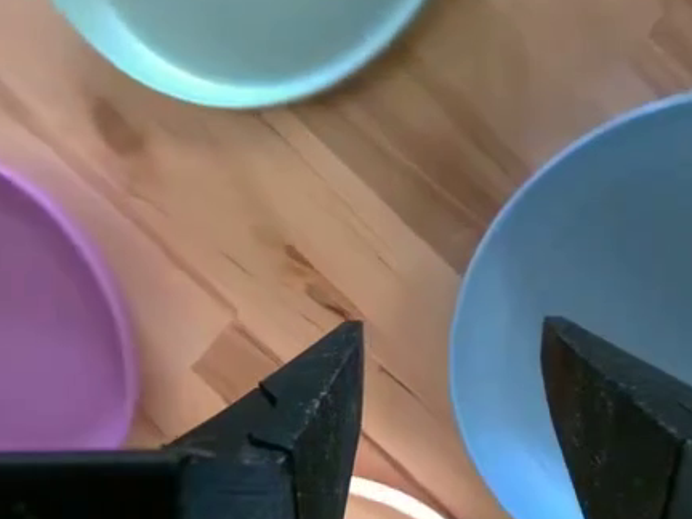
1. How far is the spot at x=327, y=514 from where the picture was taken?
76 millimeters
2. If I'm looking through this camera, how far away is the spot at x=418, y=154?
217 millimeters
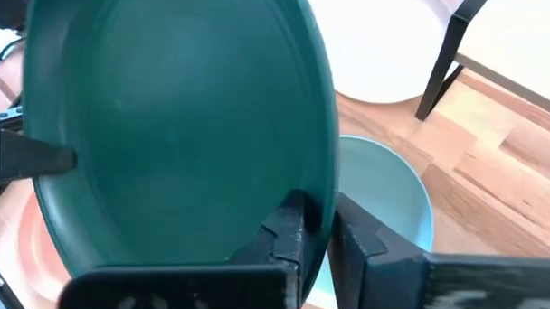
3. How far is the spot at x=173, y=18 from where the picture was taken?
137 millimeters
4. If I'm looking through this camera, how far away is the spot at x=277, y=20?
106 millimeters
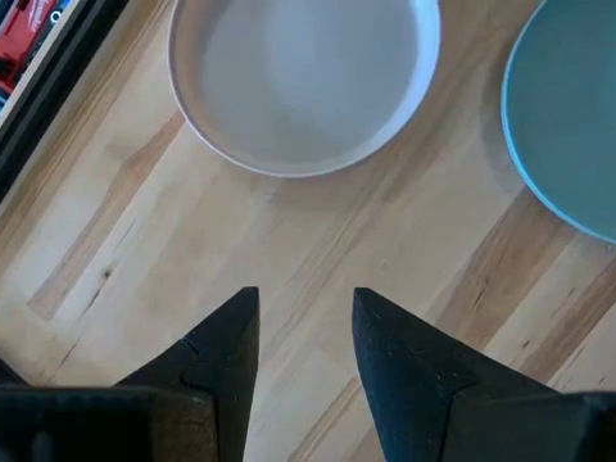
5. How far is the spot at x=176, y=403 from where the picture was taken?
39 millimeters
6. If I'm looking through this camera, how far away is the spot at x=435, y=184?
294 millimeters
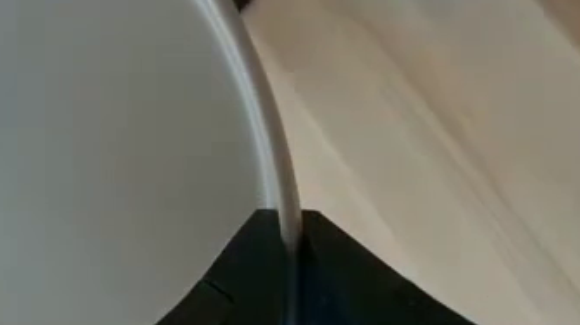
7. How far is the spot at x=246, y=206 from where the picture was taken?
116 millimeters
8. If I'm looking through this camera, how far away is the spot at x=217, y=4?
95 millimeters
